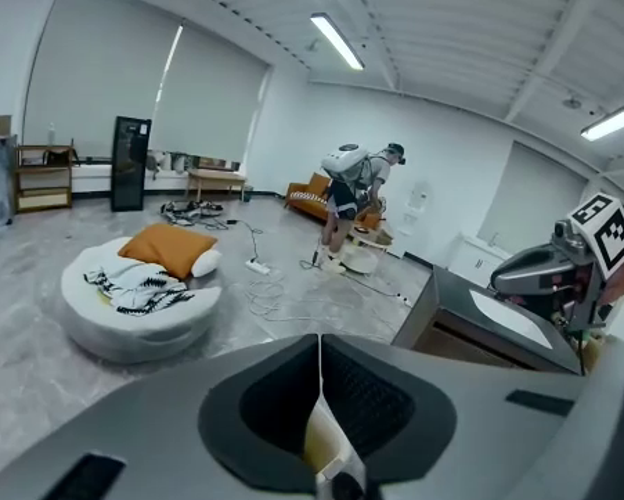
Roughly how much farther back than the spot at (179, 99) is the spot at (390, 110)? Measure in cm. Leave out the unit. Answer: 81
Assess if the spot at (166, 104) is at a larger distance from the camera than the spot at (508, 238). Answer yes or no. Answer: no
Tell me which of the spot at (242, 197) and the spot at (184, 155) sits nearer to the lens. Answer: spot at (184, 155)
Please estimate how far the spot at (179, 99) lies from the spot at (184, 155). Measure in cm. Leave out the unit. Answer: 86
